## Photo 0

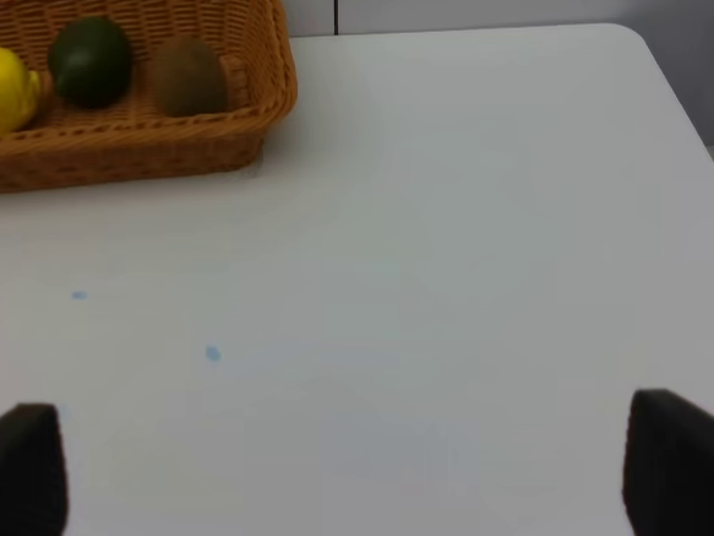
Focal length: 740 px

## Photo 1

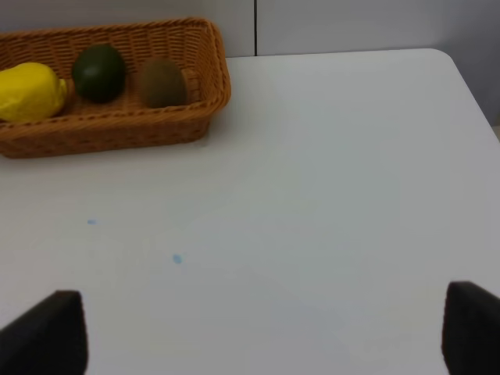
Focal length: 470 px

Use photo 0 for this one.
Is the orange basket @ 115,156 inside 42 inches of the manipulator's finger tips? yes
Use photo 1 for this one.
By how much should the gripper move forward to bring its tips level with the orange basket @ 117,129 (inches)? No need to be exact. 16
